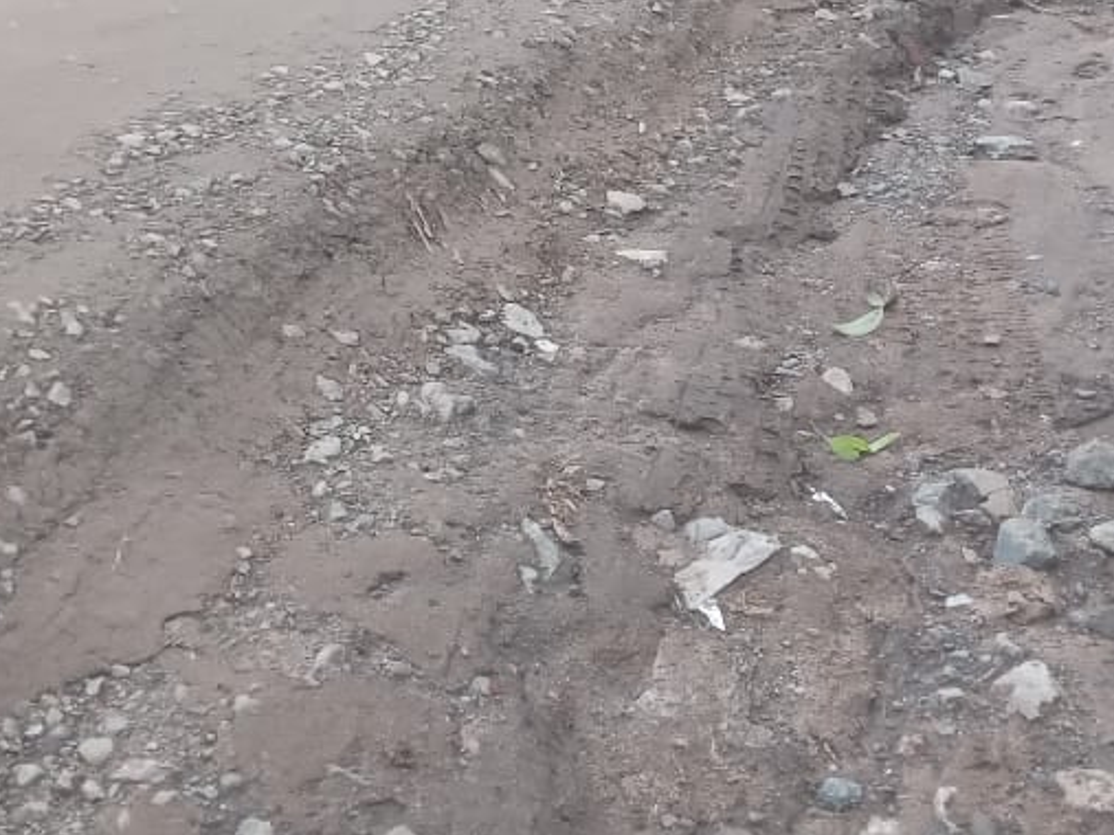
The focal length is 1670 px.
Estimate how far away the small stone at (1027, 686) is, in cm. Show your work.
Endpoints: (1002, 706), (1054, 675)
Actual size: about 10.9 cm
Apparent size = sqrt((1054 - 1002)^2 + (706 - 675)^2) = 61 px
Depth = focal length * actual size / apparent size = 1670 * 10.9 / 61 = 298.4 cm
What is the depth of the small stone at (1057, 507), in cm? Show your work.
Endpoints: (1026, 499), (1093, 516)
Actual size: about 14.6 cm
Apparent size = sqrt((1093 - 1026)^2 + (516 - 499)^2) = 69 px
Depth = focal length * actual size / apparent size = 1670 * 14.6 / 69 = 353.4 cm
